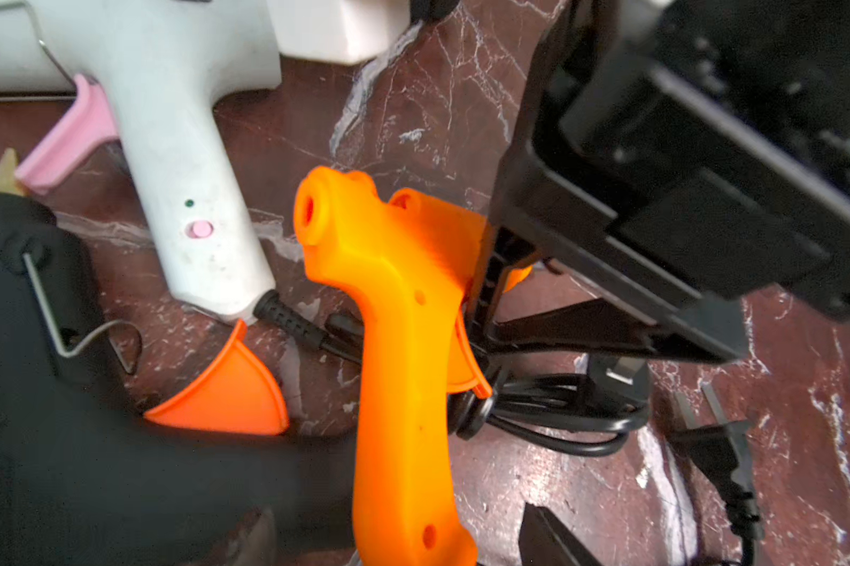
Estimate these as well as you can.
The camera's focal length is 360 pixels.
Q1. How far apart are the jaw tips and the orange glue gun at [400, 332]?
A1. 4.7 centimetres.

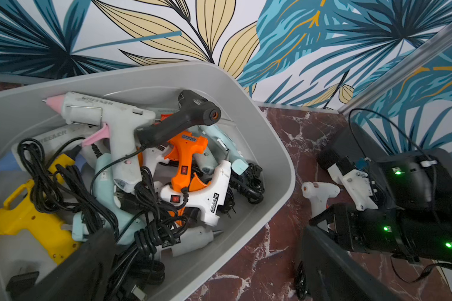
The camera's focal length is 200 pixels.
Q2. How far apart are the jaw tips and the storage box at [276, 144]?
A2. 34.8 centimetres.

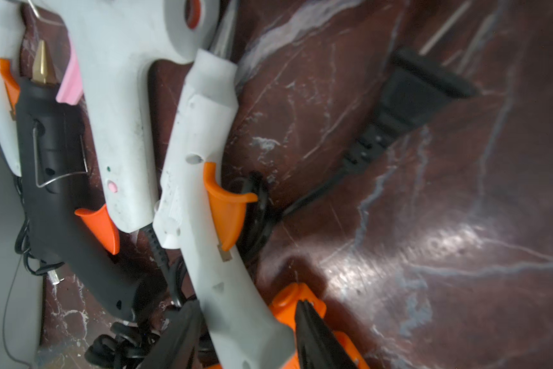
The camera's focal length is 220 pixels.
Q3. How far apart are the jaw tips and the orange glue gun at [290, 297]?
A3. 3.1 centimetres.

